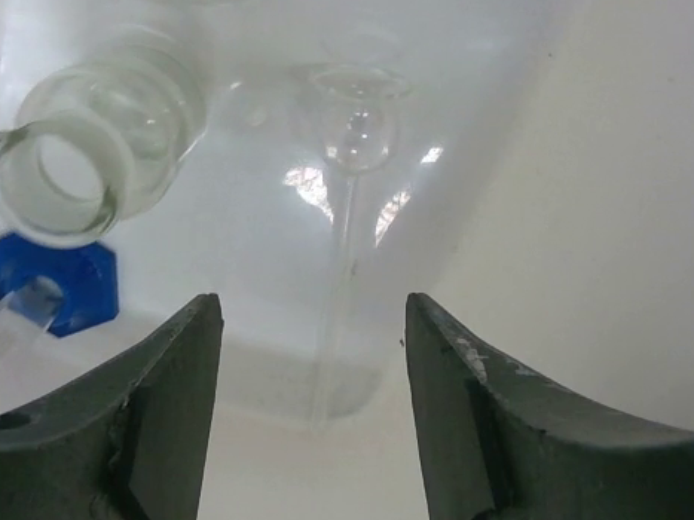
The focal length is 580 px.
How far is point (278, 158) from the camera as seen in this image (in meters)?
0.218

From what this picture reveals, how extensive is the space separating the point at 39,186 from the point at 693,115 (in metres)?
0.217

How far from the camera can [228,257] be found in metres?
0.239

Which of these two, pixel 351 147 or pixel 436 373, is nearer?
pixel 436 373

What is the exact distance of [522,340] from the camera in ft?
0.857

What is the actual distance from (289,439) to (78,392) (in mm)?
219

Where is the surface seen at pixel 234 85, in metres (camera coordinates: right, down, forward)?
(-0.041, -0.063, 0.205)

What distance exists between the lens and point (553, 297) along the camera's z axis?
250mm

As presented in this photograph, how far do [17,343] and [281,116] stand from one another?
0.159 metres

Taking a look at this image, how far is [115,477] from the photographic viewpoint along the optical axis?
0.070 metres

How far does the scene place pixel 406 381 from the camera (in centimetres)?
27.2

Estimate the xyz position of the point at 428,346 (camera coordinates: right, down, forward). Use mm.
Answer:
(16, 17, 116)

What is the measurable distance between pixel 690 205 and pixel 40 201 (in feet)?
0.750

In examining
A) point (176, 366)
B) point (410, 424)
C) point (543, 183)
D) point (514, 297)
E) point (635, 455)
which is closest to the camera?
point (635, 455)

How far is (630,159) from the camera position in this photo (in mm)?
220

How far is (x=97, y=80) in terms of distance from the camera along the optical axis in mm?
202

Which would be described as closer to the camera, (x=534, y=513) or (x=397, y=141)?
(x=534, y=513)

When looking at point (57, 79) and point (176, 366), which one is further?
point (57, 79)

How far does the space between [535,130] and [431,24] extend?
0.055 meters

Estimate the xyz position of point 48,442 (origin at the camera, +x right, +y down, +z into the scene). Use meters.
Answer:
(-0.030, 0.018, 0.057)

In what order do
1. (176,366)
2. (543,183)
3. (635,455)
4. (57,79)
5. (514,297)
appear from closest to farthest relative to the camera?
(635,455)
(176,366)
(57,79)
(543,183)
(514,297)

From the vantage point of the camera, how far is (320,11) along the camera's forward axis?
0.193 meters

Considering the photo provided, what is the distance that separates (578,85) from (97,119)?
162 mm
